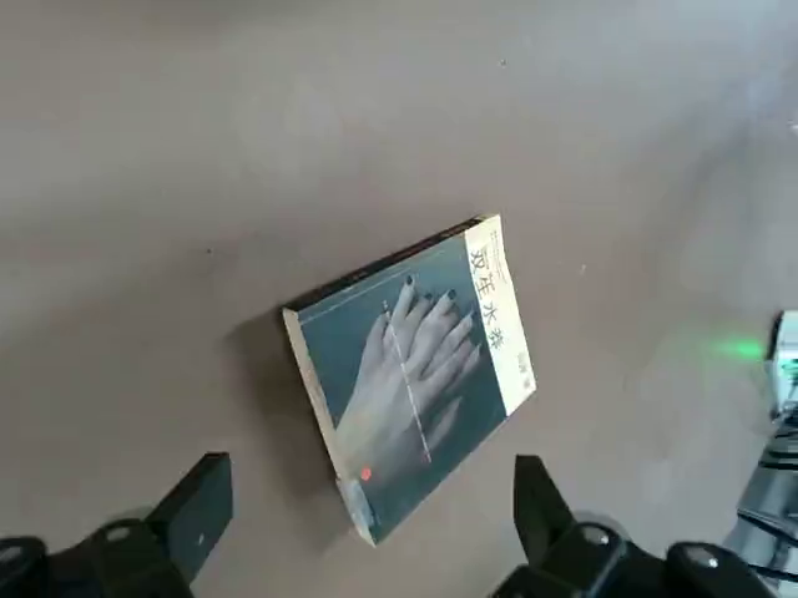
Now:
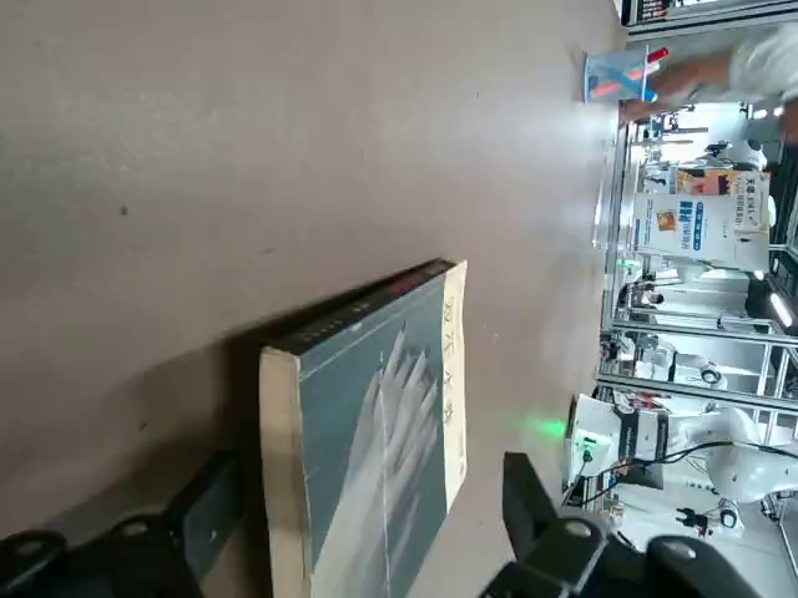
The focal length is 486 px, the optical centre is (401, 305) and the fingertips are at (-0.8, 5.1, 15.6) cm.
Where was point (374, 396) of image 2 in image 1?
[382, 330]
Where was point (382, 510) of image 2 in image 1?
[409, 403]
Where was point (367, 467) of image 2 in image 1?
[382, 374]
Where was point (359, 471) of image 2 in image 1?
[373, 376]
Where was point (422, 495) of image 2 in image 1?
[465, 397]
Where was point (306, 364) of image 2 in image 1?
[302, 316]
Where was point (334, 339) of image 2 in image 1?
[325, 301]
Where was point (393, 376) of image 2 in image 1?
[404, 315]
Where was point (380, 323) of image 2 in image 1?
[379, 282]
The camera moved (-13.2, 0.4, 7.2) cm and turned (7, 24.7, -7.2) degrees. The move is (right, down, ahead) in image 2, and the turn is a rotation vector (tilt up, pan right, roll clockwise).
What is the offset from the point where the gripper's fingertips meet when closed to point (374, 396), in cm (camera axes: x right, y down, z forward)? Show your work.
Same point in image 1: (382, 330)
Lens distortion: small
Corrected for the turn = (382, 330) rotated by (-7, -24.7, 7.2) degrees = (145, 380)
Parallax in x = 145 - 374 = -229 px
Pixels from centre = 145 - 401 = -256 px
Depth = (focal length * move right - pixels from centre * move ahead) / parallax = (486 * (-13.2) - (-256) * 7.2) / (-229) = (-6415.2 - (-1843.2)) / (-229) = -4572 / (-229) = 20.0 cm
Right of the camera = (x - centre x) * depth / focal length = (374 - 401) * 20.0 / 486 = -1.1 cm
Down from the camera = (y - centre y) * depth / focal length = (396 - 305) * 20.0 / 486 = 3.7 cm
From the fingertips = (right, down, depth) - fingertips = (-1.1, 3.7, 20.0) - (-0.8, 5.1, 15.6) = (-0.3, -1.4, 4.4) cm
Would the fingertips close on that exact spot? no
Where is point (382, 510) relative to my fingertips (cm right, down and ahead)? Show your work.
Same point in image 1: (409, 403)
Lens distortion: small
Corrected for the turn = (409, 403) rotated by (-7, -24.7, 7.2) degrees = (165, 467)
Parallax in x = 165 - 382 = -217 px
Pixels from centre = 165 - 401 = -236 px
Depth = (focal length * move right - pixels from centre * move ahead) / parallax = (486 * (-13.2) - (-236) * 7.2) / (-217) = (-6415.2 - (-1699.2)) / (-217) = -4716 / (-217) = 21.7 cm
Right of the camera = (x - centre x) * depth / focal length = (382 - 401) * 21.7 / 486 = -0.8 cm
Down from the camera = (y - centre y) * depth / focal length = (510 - 305) * 21.7 / 486 = 9.2 cm
From the fingertips = (right, down, depth) - fingertips = (-0.8, 9.2, 21.7) - (-0.8, 5.1, 15.6) = (0.0, 4.1, 6.1) cm
Would the fingertips close on that exact spot? no
